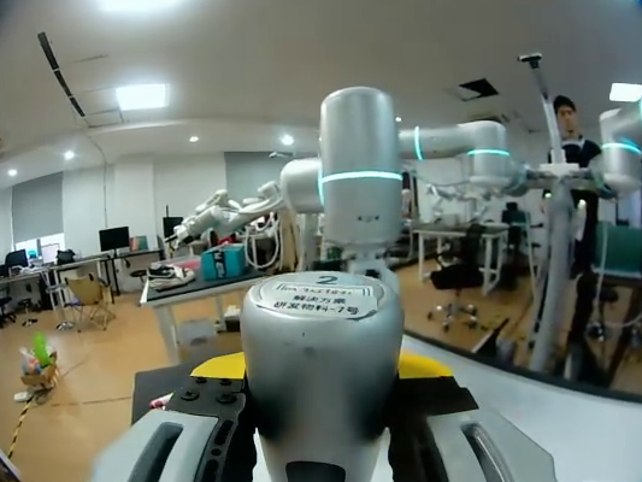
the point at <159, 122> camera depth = 2.8 m
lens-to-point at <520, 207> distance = 3.6 m
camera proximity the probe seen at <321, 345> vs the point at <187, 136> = the probe seen at <321, 345>
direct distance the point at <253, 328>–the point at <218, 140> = 4.7 m
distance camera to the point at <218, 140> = 4.0 m
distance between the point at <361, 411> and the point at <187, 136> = 4.4 m
